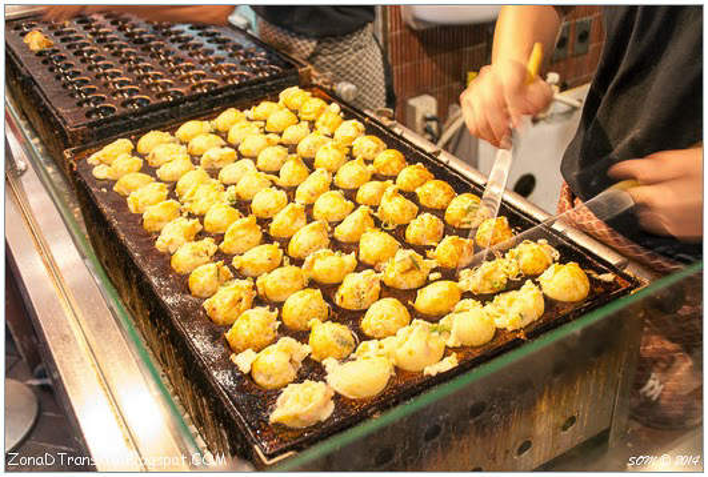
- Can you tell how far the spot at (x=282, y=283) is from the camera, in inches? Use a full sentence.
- Looking through the camera, the spot at (x=282, y=283) is about 30.6 in away.
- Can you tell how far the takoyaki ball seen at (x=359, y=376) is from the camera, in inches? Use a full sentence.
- Looking through the camera, the takoyaki ball seen at (x=359, y=376) is about 26.6 in away.
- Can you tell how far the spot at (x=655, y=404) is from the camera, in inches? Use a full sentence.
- Looking through the camera, the spot at (x=655, y=404) is about 24.8 in away.
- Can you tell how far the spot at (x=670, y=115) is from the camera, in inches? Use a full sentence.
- Looking through the camera, the spot at (x=670, y=115) is about 30.4 in away.
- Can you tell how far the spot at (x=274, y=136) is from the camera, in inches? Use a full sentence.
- Looking through the camera, the spot at (x=274, y=136) is about 39.4 in away.
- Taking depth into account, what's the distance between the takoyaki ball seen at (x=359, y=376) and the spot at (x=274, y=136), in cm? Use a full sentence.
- The straight-line distance between the takoyaki ball seen at (x=359, y=376) and the spot at (x=274, y=136) is 38.8 cm.
